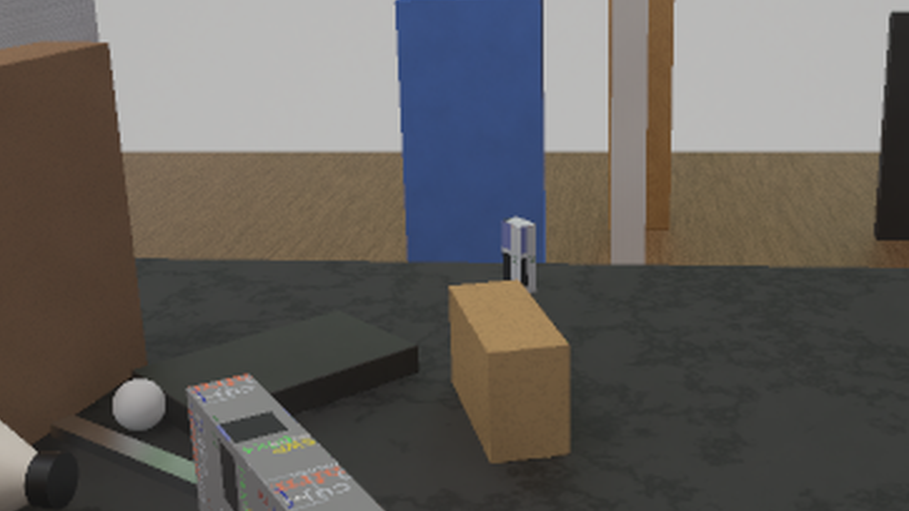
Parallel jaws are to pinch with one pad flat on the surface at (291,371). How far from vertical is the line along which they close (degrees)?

1

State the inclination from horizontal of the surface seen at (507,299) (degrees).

0

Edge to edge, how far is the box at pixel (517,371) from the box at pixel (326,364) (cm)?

3.2

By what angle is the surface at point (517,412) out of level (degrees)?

90

